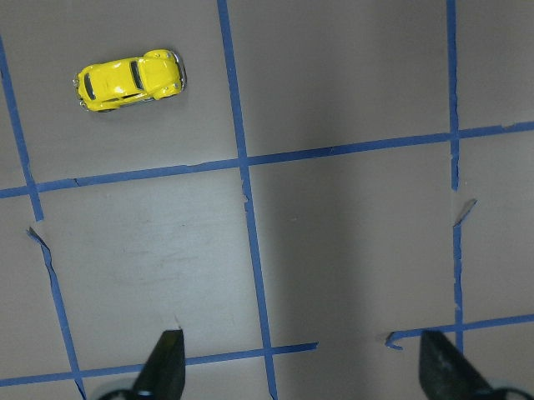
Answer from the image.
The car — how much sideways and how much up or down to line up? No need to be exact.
left 7 inches / up 6 inches
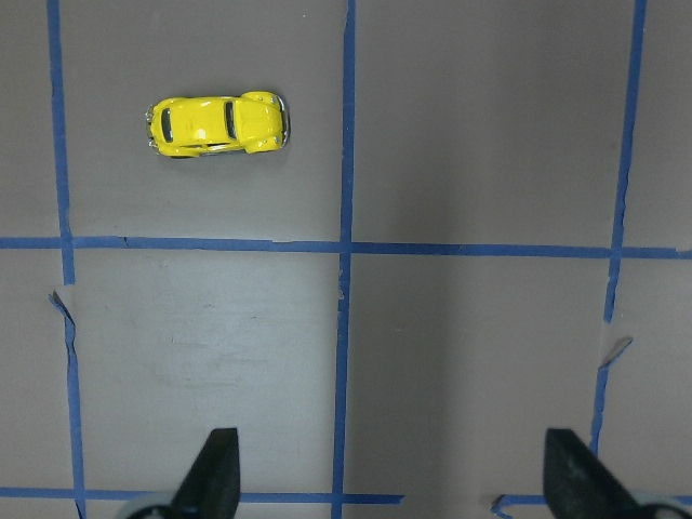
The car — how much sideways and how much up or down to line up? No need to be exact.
left 6 inches / up 5 inches
